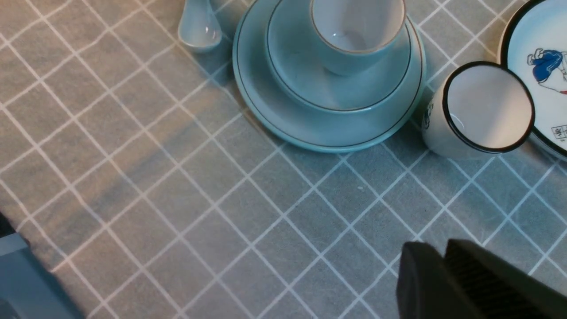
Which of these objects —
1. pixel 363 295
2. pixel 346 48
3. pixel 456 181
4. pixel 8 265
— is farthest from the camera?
pixel 8 265

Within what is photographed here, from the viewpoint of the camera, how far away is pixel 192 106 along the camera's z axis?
374mm

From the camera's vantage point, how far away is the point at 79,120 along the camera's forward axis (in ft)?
1.190

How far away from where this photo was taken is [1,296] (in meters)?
0.498

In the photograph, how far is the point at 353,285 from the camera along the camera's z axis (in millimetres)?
357

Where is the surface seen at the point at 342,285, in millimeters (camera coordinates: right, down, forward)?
(46, 105, 356)

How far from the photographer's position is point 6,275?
1.650 feet

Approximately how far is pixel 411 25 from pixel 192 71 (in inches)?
8.60

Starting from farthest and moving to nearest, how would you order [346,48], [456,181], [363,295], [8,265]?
[8,265] → [456,181] → [363,295] → [346,48]

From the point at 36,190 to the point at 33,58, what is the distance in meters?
0.124

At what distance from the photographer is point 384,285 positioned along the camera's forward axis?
360 mm

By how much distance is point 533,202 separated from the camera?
0.392 metres

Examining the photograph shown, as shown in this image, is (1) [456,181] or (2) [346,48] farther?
(1) [456,181]

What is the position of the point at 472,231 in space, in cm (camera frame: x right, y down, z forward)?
(17.0, 6.1, 37.9)

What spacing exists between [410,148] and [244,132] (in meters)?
0.160

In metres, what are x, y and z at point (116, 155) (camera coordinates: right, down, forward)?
(-0.155, -0.010, 0.359)

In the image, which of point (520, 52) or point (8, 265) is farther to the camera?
point (8, 265)

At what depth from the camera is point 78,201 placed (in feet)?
1.143

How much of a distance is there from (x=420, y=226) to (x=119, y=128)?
29.0 cm

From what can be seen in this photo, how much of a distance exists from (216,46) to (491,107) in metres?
0.255

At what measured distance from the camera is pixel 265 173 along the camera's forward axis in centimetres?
36.9

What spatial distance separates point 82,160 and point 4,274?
0.268m

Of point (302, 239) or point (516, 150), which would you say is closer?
point (302, 239)
